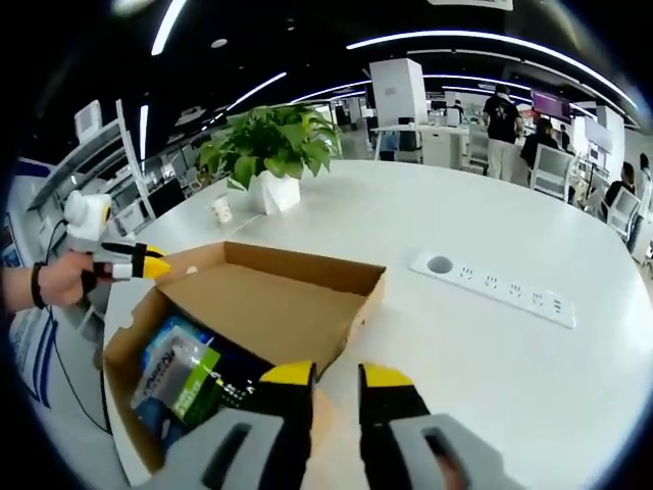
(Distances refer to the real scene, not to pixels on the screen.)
| the point at 390,119 → the point at 464,320 length | 218.9 inches. |
| the point at 338,188 distance from lens | 25.4 inches. |
| depth at the point at 390,119 | 169.7 inches. |
| spatial distance the point at 216,324 to the point at 348,256 | 9.3 inches. |
| closest to lens, the point at 296,155 or the point at 216,324 | The point at 216,324. |
